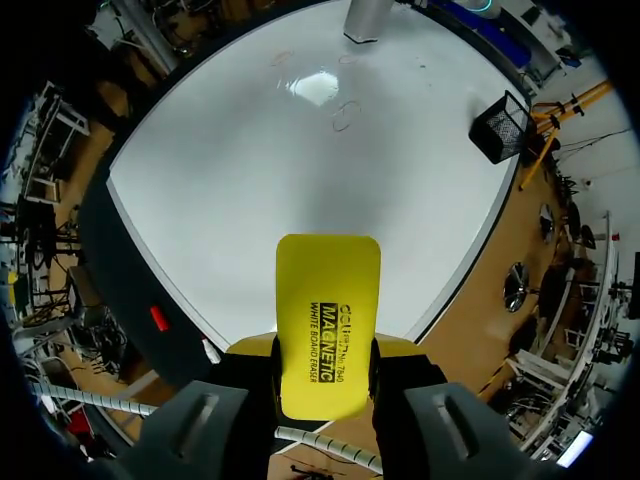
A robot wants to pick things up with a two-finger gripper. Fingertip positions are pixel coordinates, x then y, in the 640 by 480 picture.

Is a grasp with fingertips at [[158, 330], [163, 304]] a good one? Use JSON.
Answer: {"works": false, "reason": "slips"}

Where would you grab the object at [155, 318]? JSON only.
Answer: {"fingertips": [[151, 298], [169, 337]]}

